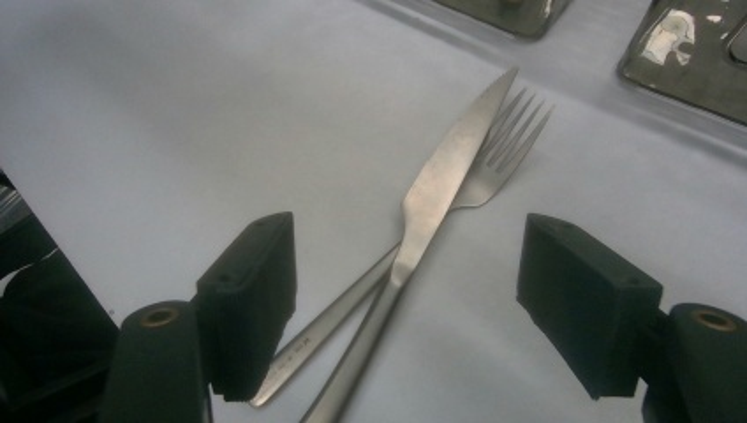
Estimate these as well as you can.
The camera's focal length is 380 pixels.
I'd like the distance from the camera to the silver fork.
7.8 inches
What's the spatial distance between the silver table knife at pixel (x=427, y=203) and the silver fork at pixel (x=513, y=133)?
2.4 inches
